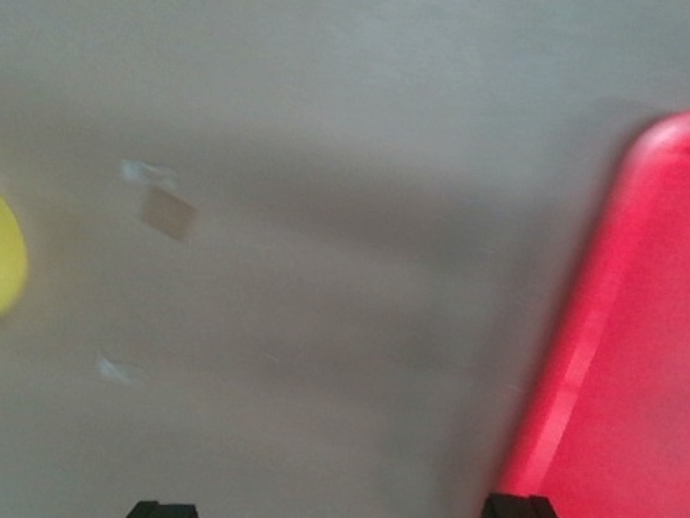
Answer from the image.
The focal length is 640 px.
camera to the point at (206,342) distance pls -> 40.5cm
